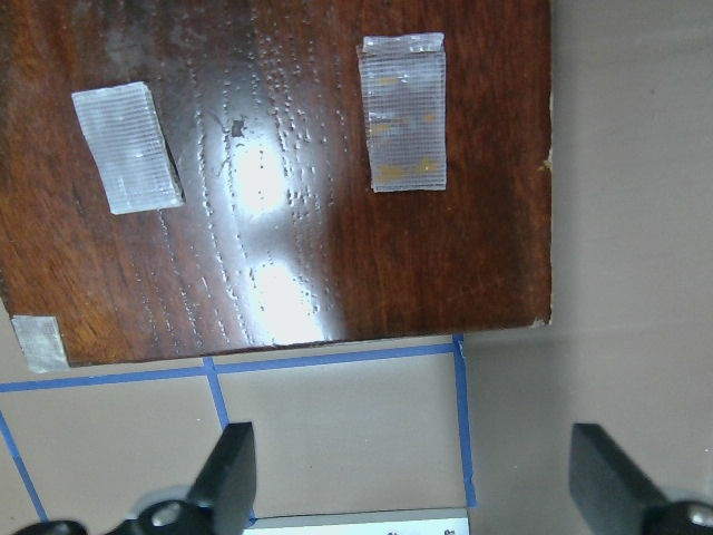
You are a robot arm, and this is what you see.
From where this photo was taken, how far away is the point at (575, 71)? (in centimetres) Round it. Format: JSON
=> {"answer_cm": 40}
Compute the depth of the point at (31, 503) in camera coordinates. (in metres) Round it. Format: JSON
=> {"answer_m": 0.59}
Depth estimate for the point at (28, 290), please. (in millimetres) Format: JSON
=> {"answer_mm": 258}
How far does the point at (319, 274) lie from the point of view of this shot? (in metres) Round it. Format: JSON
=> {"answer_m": 0.25}
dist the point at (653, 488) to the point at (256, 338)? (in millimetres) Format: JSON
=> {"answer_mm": 195}
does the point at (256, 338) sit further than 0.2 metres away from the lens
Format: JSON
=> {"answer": true}
